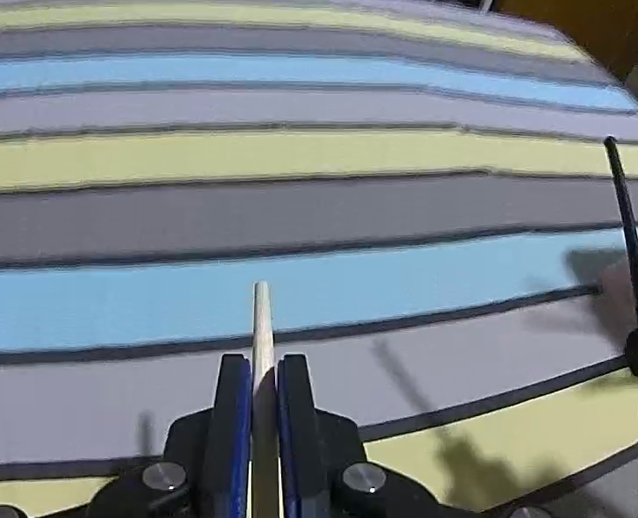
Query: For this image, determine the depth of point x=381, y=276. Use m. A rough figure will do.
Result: 0.28 metres.
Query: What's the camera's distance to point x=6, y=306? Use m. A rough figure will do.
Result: 0.22 metres.
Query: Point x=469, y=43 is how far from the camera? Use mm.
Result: 528 millimetres.
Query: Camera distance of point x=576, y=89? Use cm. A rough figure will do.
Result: 52 centimetres.
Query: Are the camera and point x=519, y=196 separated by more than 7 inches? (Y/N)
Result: Y.
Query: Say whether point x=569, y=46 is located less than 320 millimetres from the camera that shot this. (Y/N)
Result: N.
